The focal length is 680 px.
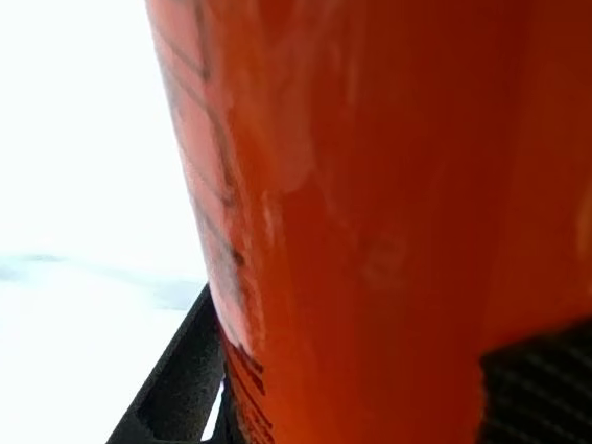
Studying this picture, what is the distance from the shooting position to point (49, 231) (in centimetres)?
39.0

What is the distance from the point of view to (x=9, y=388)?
0.467m

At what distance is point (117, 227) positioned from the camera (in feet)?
1.250

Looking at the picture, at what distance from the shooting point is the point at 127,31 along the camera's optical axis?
325mm

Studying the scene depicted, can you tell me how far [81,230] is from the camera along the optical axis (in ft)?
1.269

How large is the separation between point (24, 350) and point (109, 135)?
0.178 metres

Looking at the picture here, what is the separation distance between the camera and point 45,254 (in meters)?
0.400

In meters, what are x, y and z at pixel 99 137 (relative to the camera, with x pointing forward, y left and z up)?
(0.352, 0.097, 0.041)

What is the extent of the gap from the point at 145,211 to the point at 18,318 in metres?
0.126

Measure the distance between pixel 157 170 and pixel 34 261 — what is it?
105 millimetres

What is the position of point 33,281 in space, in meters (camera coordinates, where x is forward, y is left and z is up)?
(0.413, 0.154, -0.036)

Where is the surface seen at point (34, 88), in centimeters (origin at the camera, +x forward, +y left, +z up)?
(34.3, 12.5, 6.4)

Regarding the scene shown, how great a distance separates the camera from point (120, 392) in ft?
1.488

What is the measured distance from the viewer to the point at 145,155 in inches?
13.90

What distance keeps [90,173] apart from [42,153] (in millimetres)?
25

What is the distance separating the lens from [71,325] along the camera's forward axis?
428mm
